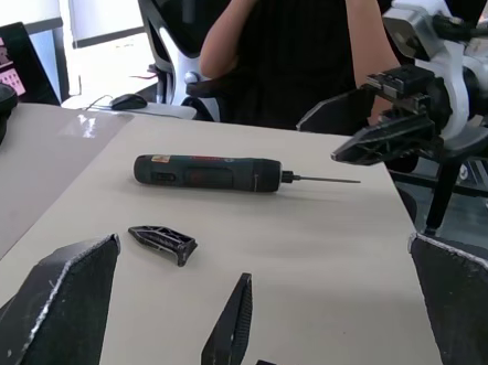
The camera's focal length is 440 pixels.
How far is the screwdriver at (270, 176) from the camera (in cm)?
54.4
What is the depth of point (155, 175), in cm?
50.5
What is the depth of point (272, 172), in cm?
50.7
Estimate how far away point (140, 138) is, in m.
0.644
